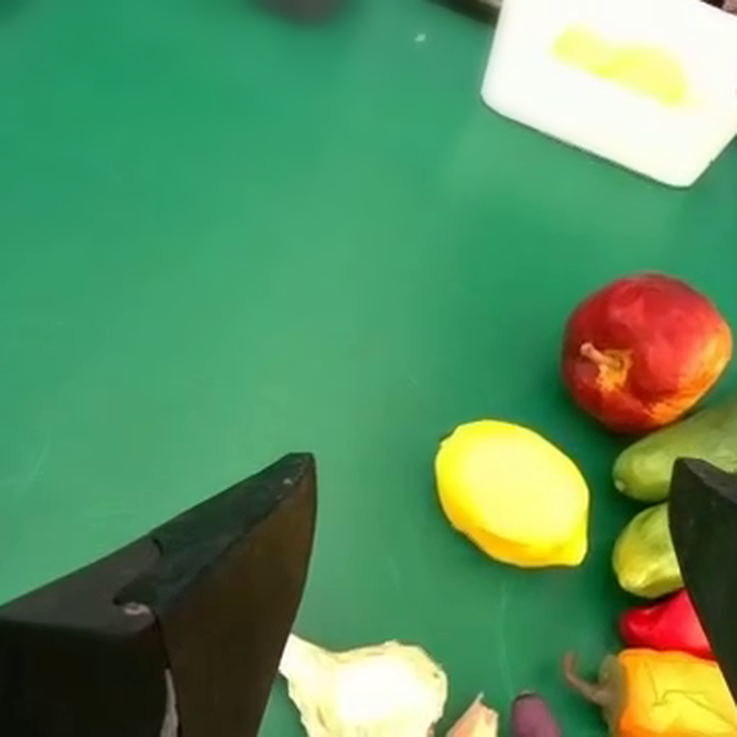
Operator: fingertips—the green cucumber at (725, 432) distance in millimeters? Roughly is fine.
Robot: About 236 mm
